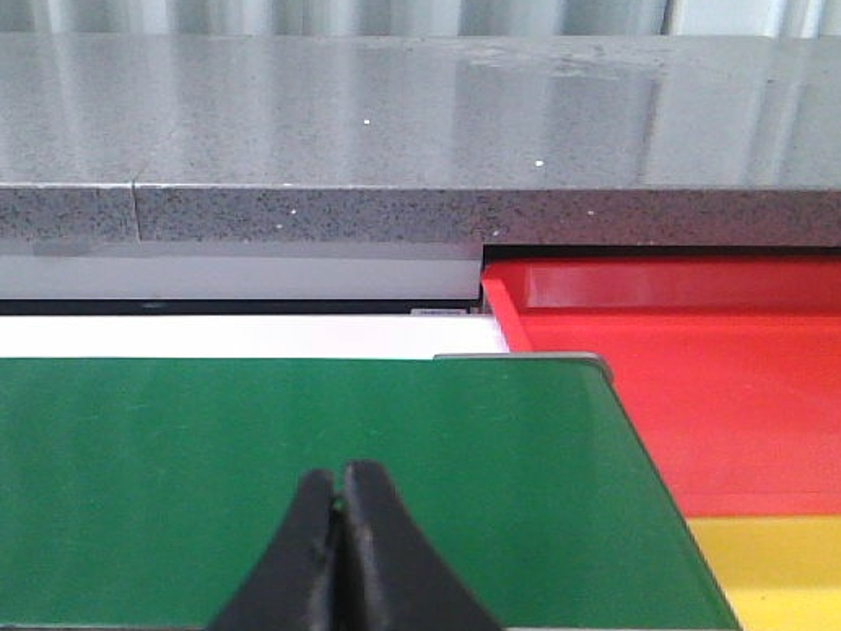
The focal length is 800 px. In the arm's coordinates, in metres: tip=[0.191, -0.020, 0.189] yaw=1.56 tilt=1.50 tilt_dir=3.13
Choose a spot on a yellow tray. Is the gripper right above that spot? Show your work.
Yellow tray: pixel (788, 571)
Spot straight below the gripper: below the image
Error right in the image ≈ 0.184 m
Error up in the image ≈ 0.166 m
Image right, in the arm's axes = (cos(yaw), sin(yaw)) = (cos(1.56), sin(1.56)) = (0.011, 1.000)
Image up, in the arm's axes = (-sin(yaw), cos(yaw)) = (-1.000, 0.011)
Move = error right * image right + error up * image up = 0.184 * (0.011, 1.000) + 0.166 * (-1.000, 0.011) = (-0.164, 0.186) m
Target = tip + move = (0.191, -0.020) + (-0.164, 0.186) = (0.027, 0.166) m
Length of the move = sqrt((-0.164)^2 + 0.186^2) = 0.248 m
Lined up (within 0.02 m)? 0.248 >= 0.02, so no
